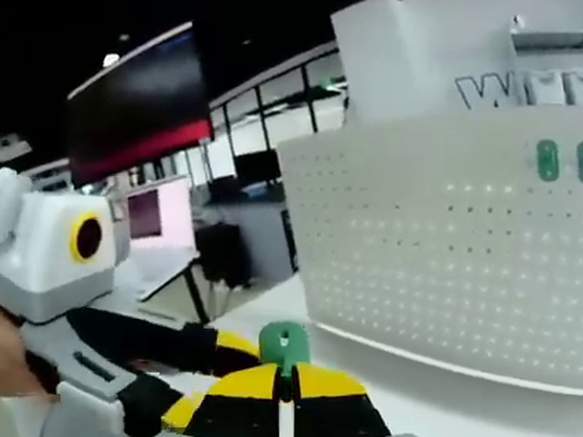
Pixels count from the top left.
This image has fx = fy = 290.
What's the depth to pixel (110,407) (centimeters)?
Approximately 9.1 centimeters
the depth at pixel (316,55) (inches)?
Approximately 141.7 inches
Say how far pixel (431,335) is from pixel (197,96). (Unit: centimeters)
Approximately 71.1 centimeters
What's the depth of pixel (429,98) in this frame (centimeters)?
Approximately 237.3 centimeters
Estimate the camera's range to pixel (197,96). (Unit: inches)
Approximately 25.8 inches
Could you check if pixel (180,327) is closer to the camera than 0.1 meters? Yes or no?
No
